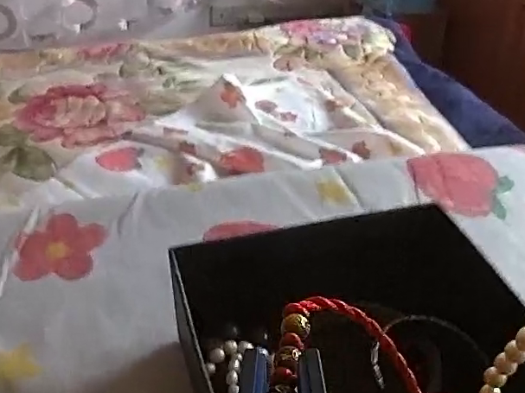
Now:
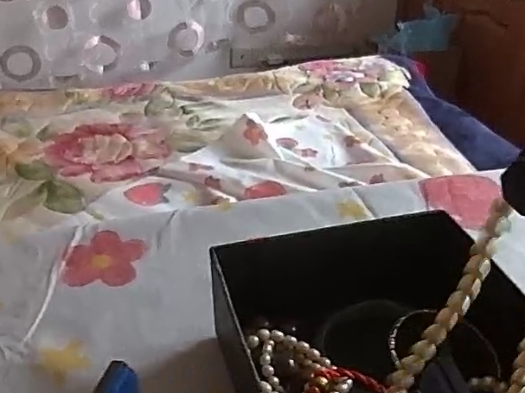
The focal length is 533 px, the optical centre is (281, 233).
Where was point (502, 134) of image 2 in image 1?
[489, 102]
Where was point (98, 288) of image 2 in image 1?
[52, 282]
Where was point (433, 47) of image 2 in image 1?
[419, 10]
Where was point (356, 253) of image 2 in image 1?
[337, 251]
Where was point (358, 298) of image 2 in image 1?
[338, 299]
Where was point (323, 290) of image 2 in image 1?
[299, 292]
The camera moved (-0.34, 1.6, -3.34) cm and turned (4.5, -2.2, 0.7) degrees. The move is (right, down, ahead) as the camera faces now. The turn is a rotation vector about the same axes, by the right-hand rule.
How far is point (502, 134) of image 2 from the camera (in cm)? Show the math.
Same point in image 1: (489, 102)
Lens distortion: too large to triangulate
Depth by eye ~ 173.8 cm
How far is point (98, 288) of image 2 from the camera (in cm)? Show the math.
Same point in image 1: (52, 282)
Lens distortion: too large to triangulate
Depth by eye ~ 29.9 cm
